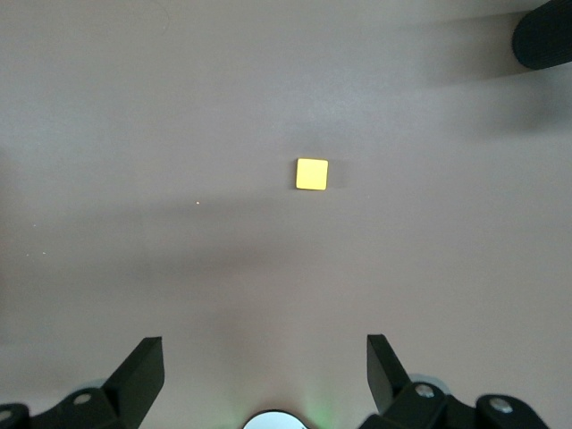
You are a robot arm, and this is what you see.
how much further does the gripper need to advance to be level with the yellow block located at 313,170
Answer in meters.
0.422
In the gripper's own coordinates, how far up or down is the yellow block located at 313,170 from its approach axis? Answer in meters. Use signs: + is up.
0.087
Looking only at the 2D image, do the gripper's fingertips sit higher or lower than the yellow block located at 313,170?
lower
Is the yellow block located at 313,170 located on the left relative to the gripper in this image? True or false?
false
